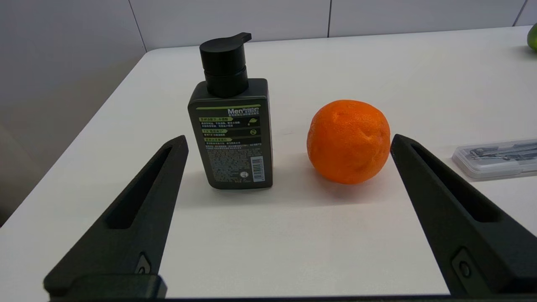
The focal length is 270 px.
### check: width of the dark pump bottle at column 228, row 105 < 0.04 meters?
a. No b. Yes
a

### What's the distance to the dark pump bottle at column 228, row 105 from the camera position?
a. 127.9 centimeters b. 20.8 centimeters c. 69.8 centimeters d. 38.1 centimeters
b

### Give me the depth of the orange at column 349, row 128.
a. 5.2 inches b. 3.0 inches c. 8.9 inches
c

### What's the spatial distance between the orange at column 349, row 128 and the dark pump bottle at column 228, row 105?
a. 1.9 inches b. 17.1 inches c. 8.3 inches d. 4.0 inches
d

